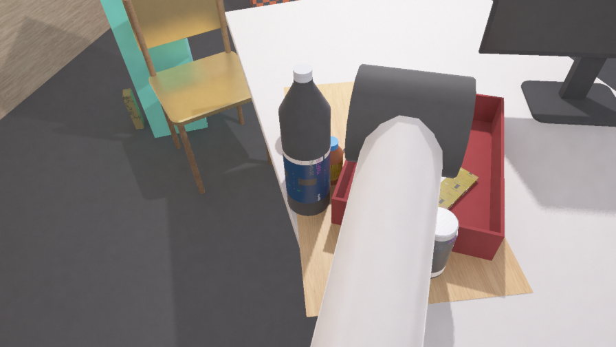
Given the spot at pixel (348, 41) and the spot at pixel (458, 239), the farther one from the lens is the spot at pixel (348, 41).
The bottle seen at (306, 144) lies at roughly 0.692 m from the camera.
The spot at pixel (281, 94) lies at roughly 1.118 m from the camera.
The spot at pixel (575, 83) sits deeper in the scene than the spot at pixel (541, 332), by 0.356 m.
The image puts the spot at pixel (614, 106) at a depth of 1.025 m.
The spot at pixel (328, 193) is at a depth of 0.827 m.
